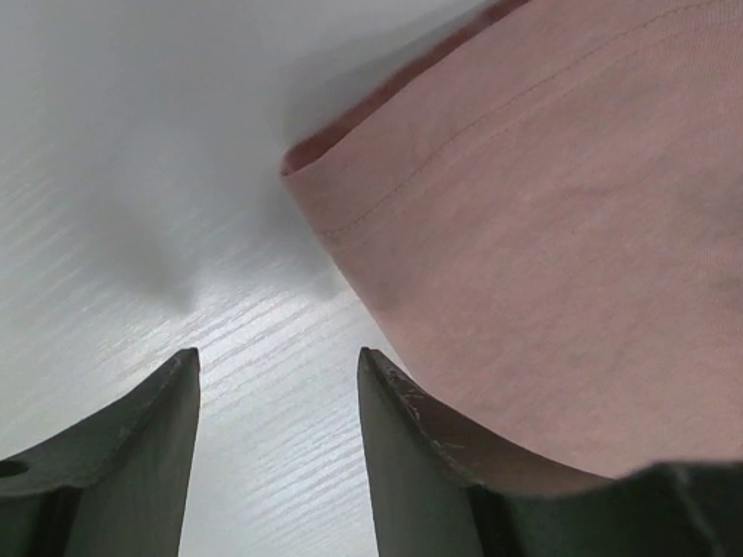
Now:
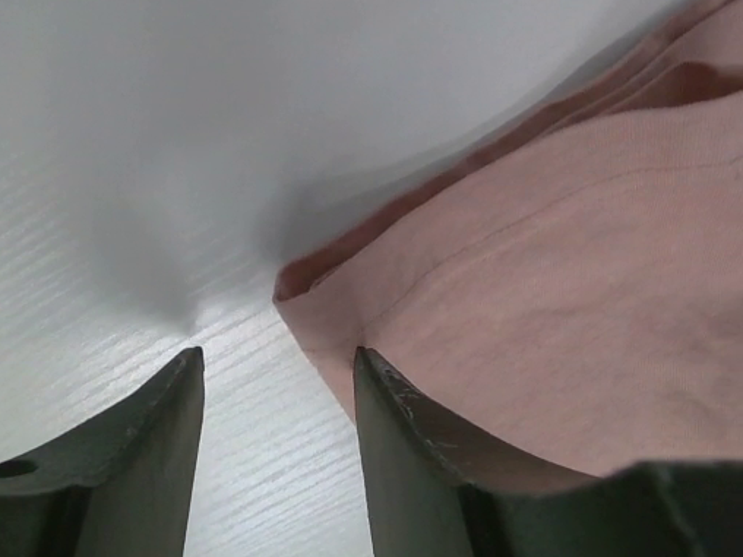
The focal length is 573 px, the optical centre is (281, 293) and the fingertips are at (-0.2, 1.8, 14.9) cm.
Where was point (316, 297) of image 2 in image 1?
[325, 166]
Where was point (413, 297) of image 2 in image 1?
[430, 171]
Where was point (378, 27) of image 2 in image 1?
out of view
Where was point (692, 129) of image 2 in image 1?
out of view
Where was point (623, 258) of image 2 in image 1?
[663, 122]
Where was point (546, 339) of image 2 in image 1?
[580, 223]
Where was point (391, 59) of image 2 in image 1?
out of view
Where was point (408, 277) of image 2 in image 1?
[423, 148]
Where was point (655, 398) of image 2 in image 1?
[706, 289]
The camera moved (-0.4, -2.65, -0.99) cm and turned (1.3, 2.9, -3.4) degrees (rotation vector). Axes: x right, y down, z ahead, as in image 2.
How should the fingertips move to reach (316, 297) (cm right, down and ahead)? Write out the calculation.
Same point in image 1: (325, 166)
Lens distortion: small
With the camera's turn undone = (325, 166) rotated by (-1.3, -2.9, 3.4) degrees = (303, 182)
Disparity in y = 182 − 297 = -115 px
Pixels from centre = 182 − 293 = -111 px
Depth = (focal length × move down − pixels from centre × move ahead) / disparity = (573 × (-2.65) − (-111) × (-0.99)) / (-115) = (-1518.45 − 109.89) / (-115) = -1628.34 / (-115) = 14.2 cm
Right of the camera = (x − centre x) × depth / focal length = (316 − 281) × 14.2 / 573 = 0.9 cm
Down from the camera = (y − centre y) × depth / focal length = (297 − 293) × 14.2 / 573 = 0.1 cm
From the fingertips = (right, down, depth) − fingertips = (0.9, 0.1, 14.2) − (-0.2, 1.8, 14.9) = (1.1, -1.7, -0.7) cm
Between the fingers? maybe
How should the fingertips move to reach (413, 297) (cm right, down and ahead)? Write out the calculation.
Same point in image 1: (430, 171)
Lens distortion: small
With the camera's turn undone = (430, 171) rotated by (-1.3, -2.9, 3.4) degrees = (405, 194)
Disparity in y = 194 − 297 = -103 px
Pixels from centre = 194 − 293 = -99 px
Depth = (focal length × move down − pixels from centre × move ahead) / disparity = (573 × (-2.65) − (-99) × (-0.99)) / (-103) = (-1518.45 − 98.01) / (-103) = -1616.46 / (-103) = 15.7 cm
Right of the camera = (x − centre x) × depth / focal length = (413 − 281) × 15.7 / 573 = 3.6 cm
Down from the camera = (y − centre y) × depth / focal length = (297 − 293) × 15.7 / 573 = 0.1 cm
From the fingertips = (right, down, depth) − fingertips = (3.6, 0.1, 15.7) − (-0.2, 1.8, 14.9) = (3.8, -1.7, 0.8) cm
Between the fingers? no
